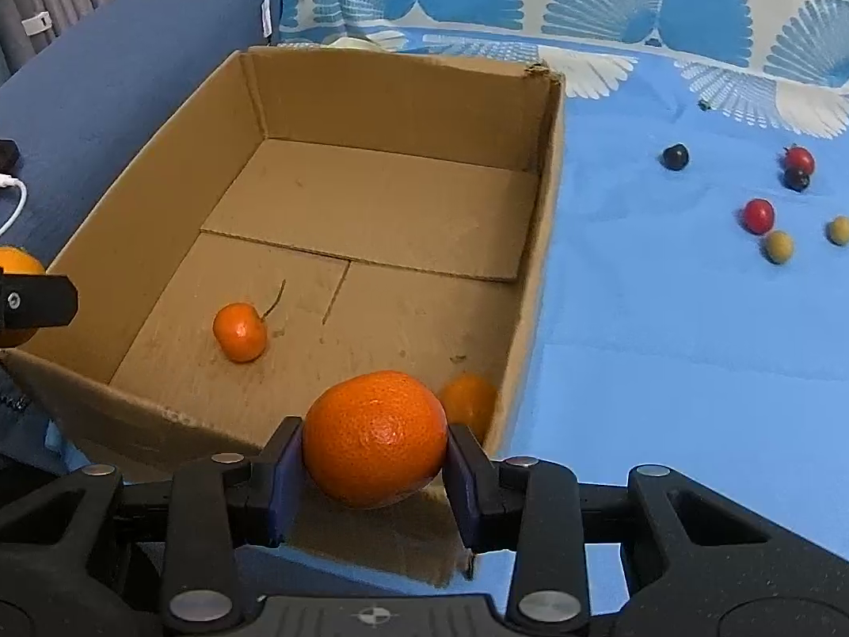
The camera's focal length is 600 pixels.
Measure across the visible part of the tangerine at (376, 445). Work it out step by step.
Physical span ≈ 3.0 cm
Edge pixels: (353, 377), (395, 502)
Span in pixels = √((395 - 353)² + (502 - 377)²) = 132 px
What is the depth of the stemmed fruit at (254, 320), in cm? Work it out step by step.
Physical span ≈ 3.2 cm
Edge pixels: (246, 302), (266, 347)
Span in pixels = √((266 - 246)² + (347 - 302)²) = 49 px
Distance = focal length × physical span / span in pixels = 600 × 3.2 / 49 = 39.2 cm
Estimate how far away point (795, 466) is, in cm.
32.0
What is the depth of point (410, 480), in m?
0.125
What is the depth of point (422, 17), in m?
0.700
